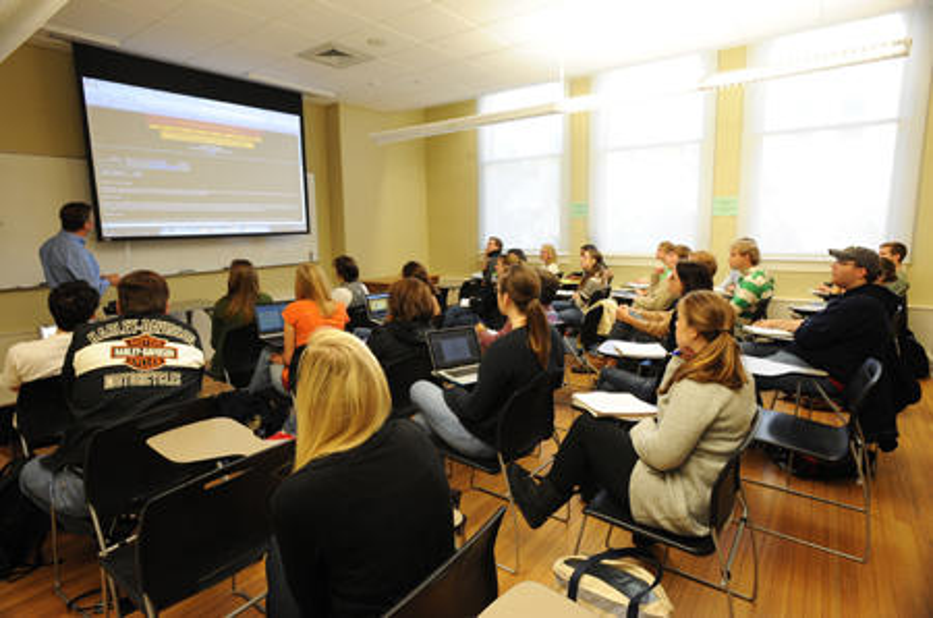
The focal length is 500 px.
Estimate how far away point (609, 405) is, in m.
2.061
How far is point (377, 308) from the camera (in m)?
4.387
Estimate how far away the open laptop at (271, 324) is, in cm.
352.1
